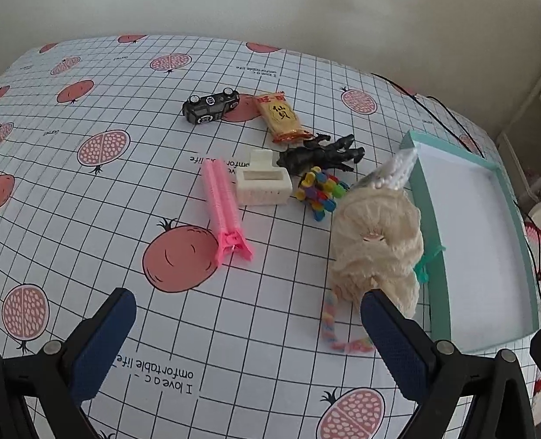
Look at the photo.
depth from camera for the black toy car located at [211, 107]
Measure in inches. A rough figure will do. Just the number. 12
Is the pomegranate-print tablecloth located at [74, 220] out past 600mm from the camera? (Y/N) N.
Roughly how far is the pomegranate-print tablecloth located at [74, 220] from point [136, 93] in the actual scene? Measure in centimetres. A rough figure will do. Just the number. 22
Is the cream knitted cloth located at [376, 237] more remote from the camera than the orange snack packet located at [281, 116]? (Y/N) N.
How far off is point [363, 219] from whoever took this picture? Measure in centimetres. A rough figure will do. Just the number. 21
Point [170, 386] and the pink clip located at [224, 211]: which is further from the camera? pink clip located at [224, 211]
